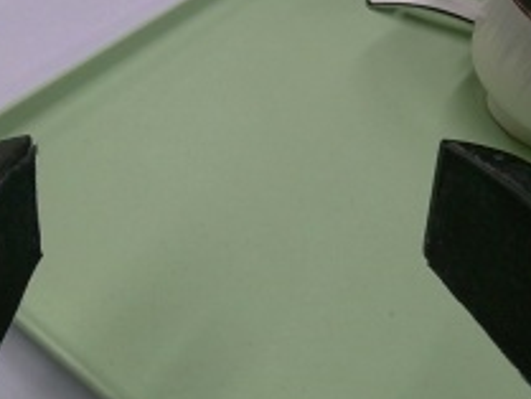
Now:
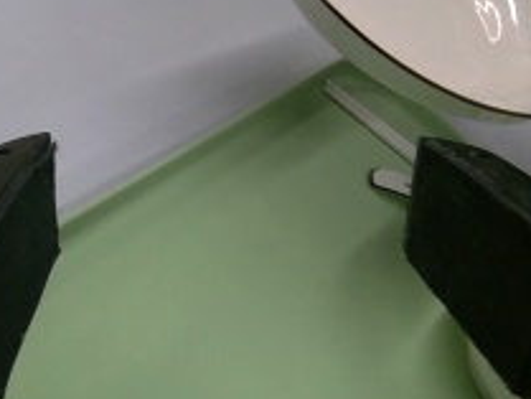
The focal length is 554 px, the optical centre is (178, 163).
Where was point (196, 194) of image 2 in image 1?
[213, 29]
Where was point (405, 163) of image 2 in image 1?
out of view
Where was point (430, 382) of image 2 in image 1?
[455, 129]
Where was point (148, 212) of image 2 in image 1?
[175, 45]
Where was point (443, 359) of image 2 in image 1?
[463, 113]
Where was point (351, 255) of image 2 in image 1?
[362, 54]
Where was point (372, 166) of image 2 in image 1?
out of view
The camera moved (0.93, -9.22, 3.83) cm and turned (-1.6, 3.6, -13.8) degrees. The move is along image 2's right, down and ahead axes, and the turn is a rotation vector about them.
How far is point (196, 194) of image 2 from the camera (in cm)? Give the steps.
In image 1: (213, 29)
Lens distortion: small
With the camera's turn undone = (213, 29) rotated by (1.6, -3.6, 13.8) degrees = (211, 21)
Parallax in y = 21 - 194 = -173 px
Pixels from centre = 21 - 163 = -142 px
Depth = (focal length × move down - pixels from centre × move ahead) / parallax = (554 × (-9.22) - (-142) × 3.83) / (-173) = (-5107.88 - (-543.86)) / (-173) = -4564.02 / (-173) = 26.4 cm
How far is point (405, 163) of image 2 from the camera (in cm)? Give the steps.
In image 1: out of view, so can't triangulate
Depth by eye ≈ 33.7 cm
